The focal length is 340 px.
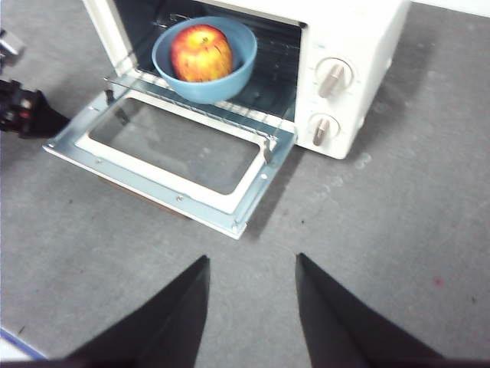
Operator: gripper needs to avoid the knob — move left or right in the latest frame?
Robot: left
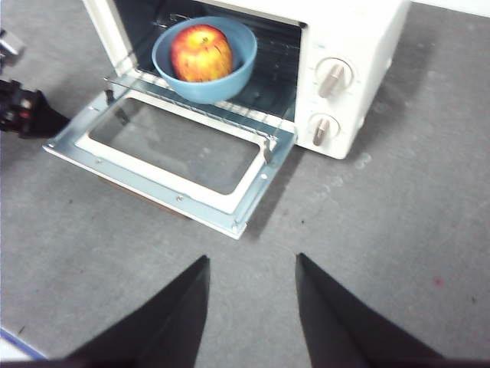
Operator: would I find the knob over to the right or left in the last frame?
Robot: right
